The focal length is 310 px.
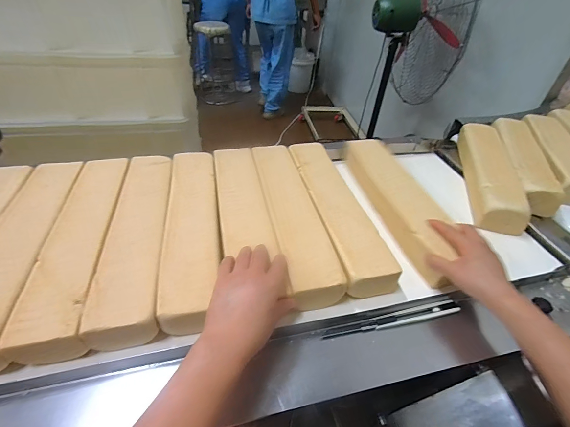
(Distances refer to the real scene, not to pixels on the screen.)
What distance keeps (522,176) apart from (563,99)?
653mm

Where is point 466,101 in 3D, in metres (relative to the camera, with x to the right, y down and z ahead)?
(0.865, -0.534, 1.464)

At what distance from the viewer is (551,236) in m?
0.61

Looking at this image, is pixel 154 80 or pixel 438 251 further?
pixel 154 80

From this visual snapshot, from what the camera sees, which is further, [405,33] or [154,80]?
[405,33]

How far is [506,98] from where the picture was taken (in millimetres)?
1339

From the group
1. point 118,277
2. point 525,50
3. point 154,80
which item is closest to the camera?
point 118,277

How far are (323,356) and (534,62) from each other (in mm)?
1480

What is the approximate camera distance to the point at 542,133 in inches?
31.00

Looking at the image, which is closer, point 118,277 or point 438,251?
point 118,277

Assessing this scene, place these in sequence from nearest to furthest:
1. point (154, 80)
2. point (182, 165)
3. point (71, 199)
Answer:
point (71, 199)
point (182, 165)
point (154, 80)

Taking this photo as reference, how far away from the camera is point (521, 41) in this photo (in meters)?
1.24

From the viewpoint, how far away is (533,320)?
338 mm

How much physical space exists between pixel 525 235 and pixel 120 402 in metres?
0.69

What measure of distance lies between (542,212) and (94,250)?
2.579ft

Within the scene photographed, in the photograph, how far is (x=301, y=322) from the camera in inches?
15.91

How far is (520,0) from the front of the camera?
1.20 metres

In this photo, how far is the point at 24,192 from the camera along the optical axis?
0.51 metres

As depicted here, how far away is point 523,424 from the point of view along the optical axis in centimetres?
40.4

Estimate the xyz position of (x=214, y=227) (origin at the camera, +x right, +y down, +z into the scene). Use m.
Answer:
(-0.106, 0.021, 0.461)

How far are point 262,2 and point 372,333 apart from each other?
8.683 ft

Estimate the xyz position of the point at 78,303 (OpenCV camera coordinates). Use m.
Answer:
(-0.240, 0.104, 0.355)

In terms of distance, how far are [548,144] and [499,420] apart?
654mm
